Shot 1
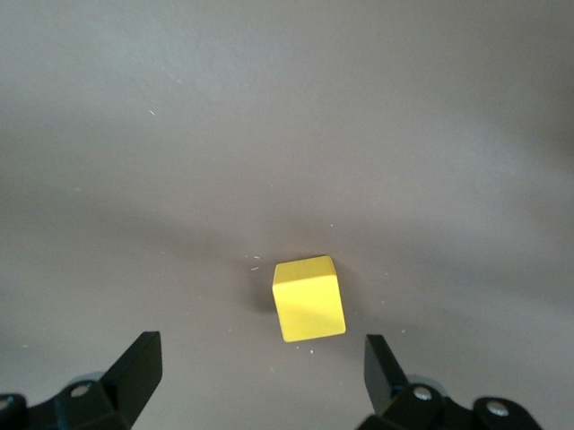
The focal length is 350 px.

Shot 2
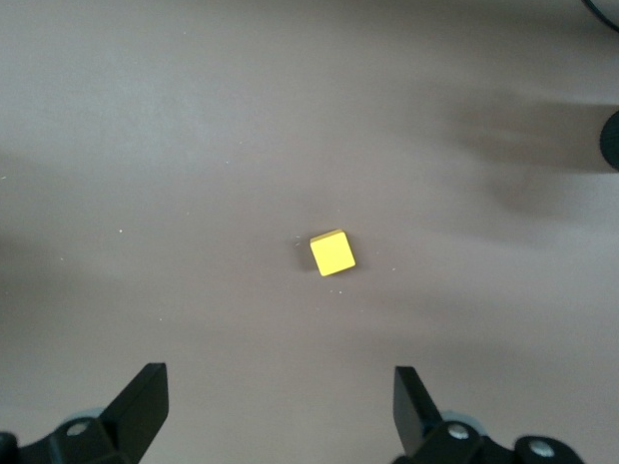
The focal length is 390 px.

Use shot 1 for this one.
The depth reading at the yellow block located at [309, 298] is 26 centimeters.
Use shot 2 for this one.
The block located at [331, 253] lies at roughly 53 centimeters from the camera.
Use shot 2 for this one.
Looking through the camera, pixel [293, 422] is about 61 centimeters away.
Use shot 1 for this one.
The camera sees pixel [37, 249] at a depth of 31 centimeters.
